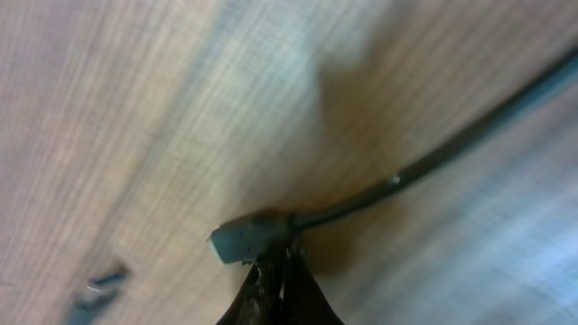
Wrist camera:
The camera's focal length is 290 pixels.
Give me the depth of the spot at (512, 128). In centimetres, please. 7.1 centimetres, roughly.
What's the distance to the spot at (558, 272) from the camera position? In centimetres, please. Somewhere near 7.5 centimetres.
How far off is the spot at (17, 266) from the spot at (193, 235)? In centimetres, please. 10.7 centimetres
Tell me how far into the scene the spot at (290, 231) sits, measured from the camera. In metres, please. Estimated at 0.092 metres.
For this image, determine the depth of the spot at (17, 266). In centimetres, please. The camera is 14.2 centimetres from the spot at (17, 266).
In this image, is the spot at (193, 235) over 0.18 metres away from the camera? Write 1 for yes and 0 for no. 0
